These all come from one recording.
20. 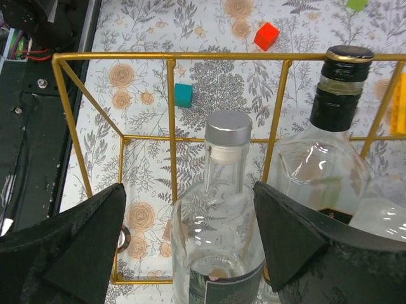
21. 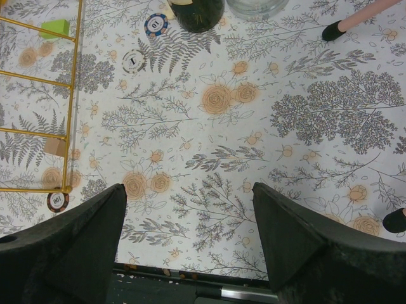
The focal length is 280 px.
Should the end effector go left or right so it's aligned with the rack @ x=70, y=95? In this image, the rack @ x=70, y=95 sits on the gripper's left.
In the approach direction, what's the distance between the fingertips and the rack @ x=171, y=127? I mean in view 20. Along the gripper's pointing direction, the rack @ x=171, y=127 lies ahead of the fingertips by 8 centimetres.
